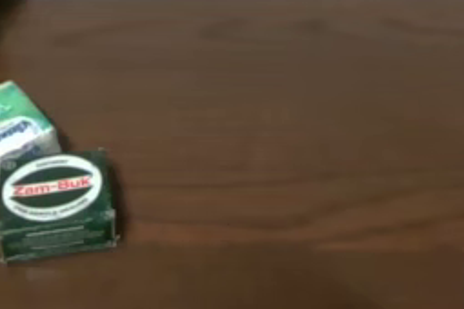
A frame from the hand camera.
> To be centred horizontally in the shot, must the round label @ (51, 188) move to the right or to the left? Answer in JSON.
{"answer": "right"}
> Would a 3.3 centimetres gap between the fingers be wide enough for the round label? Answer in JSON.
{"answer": false}
